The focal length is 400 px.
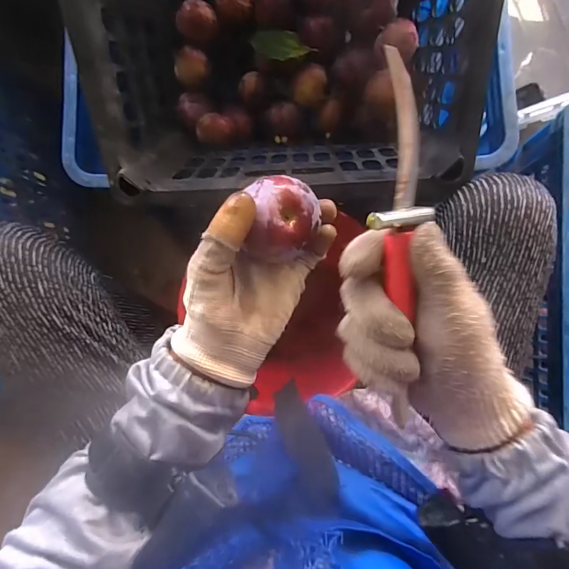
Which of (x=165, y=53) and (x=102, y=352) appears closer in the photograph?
(x=102, y=352)

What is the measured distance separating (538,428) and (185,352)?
21.3 centimetres

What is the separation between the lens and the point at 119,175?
1.227 ft

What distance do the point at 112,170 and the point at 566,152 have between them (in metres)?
0.486

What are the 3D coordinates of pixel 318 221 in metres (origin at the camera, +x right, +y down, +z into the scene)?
(0.022, -0.040, 0.251)

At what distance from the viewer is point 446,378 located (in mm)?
220

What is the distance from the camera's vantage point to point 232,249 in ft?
0.760

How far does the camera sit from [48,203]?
26.98 inches

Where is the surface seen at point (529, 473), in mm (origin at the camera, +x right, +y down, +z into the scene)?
(141, 109, 227)

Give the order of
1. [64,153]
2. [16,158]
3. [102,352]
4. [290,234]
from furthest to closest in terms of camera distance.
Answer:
[16,158]
[64,153]
[102,352]
[290,234]

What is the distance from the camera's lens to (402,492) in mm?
356

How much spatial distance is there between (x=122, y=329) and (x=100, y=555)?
23.5 centimetres

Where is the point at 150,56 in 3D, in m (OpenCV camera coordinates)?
(-0.158, -0.270, 0.468)

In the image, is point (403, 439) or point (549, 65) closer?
point (403, 439)

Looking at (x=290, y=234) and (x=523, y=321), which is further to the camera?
(x=523, y=321)

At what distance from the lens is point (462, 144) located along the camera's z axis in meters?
0.361

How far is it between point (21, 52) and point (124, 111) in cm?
50.6

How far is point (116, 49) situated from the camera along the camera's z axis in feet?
1.244

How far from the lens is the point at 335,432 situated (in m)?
0.371

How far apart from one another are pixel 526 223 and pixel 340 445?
0.253 meters

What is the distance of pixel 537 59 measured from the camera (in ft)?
2.678

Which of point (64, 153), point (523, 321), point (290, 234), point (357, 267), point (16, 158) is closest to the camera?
point (357, 267)

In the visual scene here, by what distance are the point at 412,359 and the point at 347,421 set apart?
0.179m
